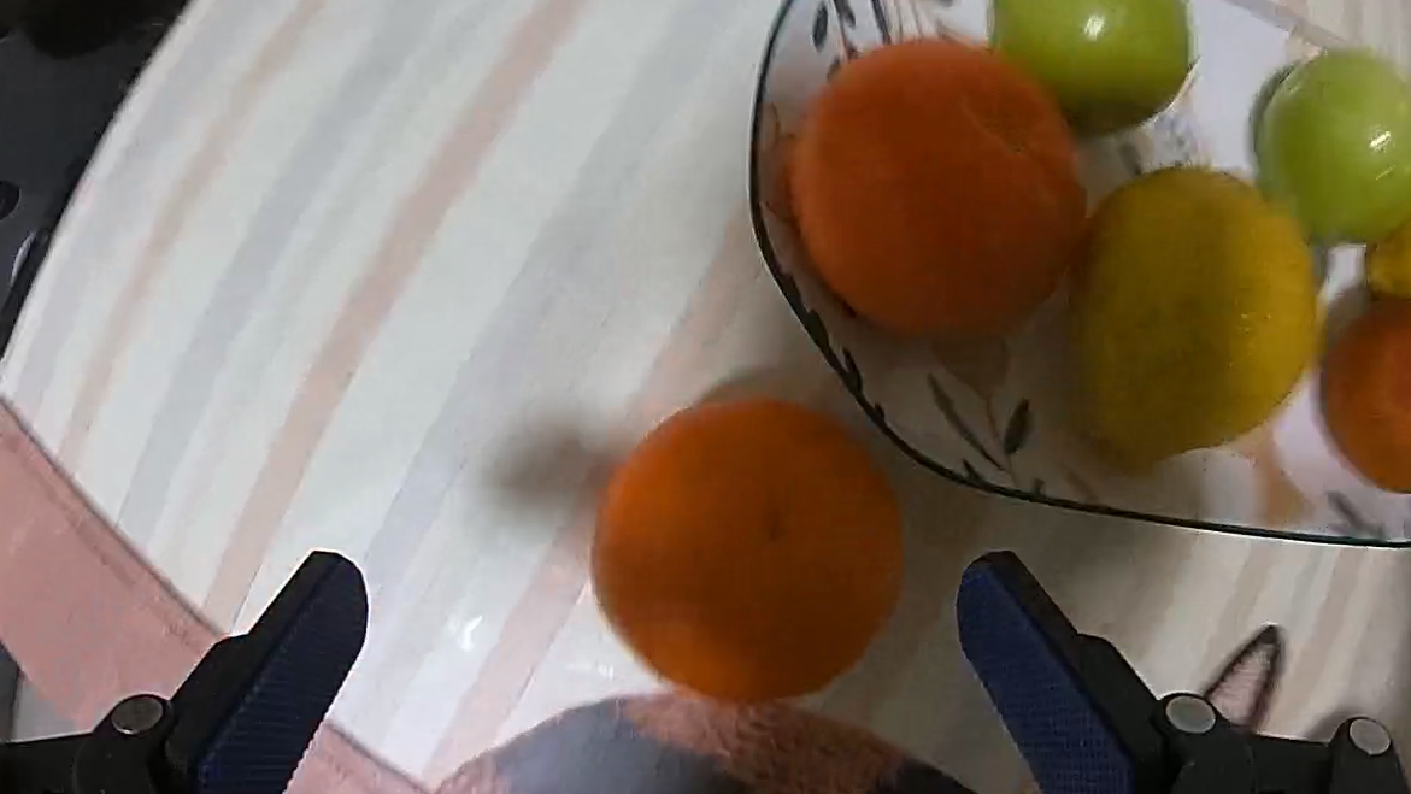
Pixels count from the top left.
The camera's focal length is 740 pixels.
For a loop over y counting down from height-1 in top-left-origin pixel coordinates, which is reached first, the orange seen at (x=750, y=533) or the lemon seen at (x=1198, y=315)?
=> The orange
If the orange seen at (x=750, y=533) and the lemon were accidentally swapped, on which side of the orange seen at (x=750, y=533) would the lemon then be, left or right?
=> Left
Suppose the orange seen at (x=750, y=533) got nudged directly toward the lemon. Would it move to the right or left in the image?
=> Right
Going from the top of the image toward the bottom, which do you get to later: the lemon or the orange seen at (x=750, y=533)?
=> The orange
If the plate seen at (x=985, y=413) were pushed sideways toward the image's middle, would it go left or right?
=> Left
